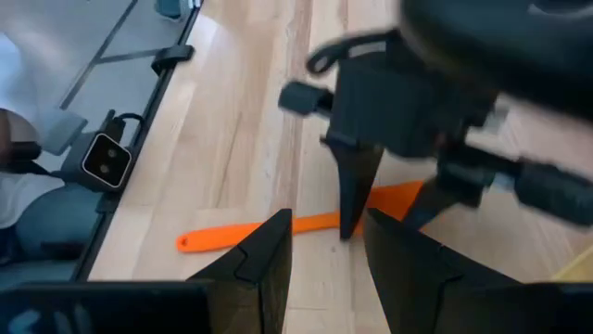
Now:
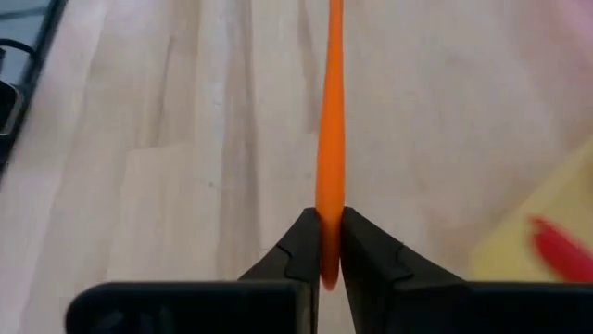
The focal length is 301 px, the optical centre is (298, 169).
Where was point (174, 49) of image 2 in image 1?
[241, 127]
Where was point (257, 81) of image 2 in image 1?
[301, 160]
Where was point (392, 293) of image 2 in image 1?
on the gripper
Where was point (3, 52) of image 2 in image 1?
[124, 123]
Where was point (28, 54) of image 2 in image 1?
[139, 121]
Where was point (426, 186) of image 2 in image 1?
hidden
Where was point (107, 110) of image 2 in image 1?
[186, 173]
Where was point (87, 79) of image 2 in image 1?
[175, 146]
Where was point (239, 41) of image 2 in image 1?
[291, 123]
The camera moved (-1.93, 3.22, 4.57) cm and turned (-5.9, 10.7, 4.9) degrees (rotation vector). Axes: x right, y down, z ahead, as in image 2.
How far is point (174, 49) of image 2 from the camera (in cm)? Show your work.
Same point in image 1: (241, 127)
Lens distortion: small
With the camera's turn undone = (241, 127) rotated by (5.9, -10.7, -4.9) degrees = (173, 99)
Shift in y = 99 - 49 = 50 px
Pixels from centre = 99 - 169 = -70 px
Depth = (focal length · move down - pixels from centre · move ahead) / shift = (301 · 3.22 - (-70) · 4.57) / 50 = (969.22 - (-319.9)) / 50 = 1289.12 / 50 = 25.8 cm
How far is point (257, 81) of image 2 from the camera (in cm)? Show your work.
Same point in image 1: (301, 160)
Lens distortion: small
With the camera's turn undone = (301, 160) rotated by (5.9, -10.7, -4.9) degrees = (242, 131)
Shift in y = 131 - 81 = 50 px
Pixels from centre = 131 - 169 = -38 px
Depth = (focal length · move down - pixels from centre · move ahead) / shift = (301 · 3.22 - (-38) · 4.57) / 50 = (969.22 - (-173.66)) / 50 = 1142.88 / 50 = 22.9 cm
